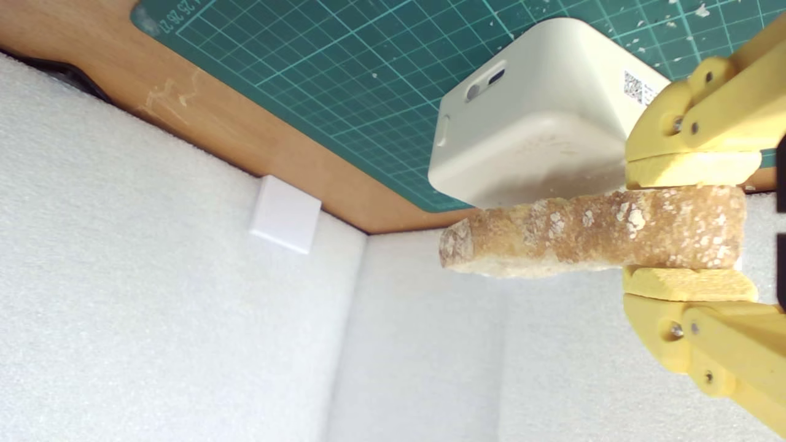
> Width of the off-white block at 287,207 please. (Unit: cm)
Roughly 7.8 centimeters.
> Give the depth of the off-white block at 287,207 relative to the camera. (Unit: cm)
Roughly 53.2 centimeters.
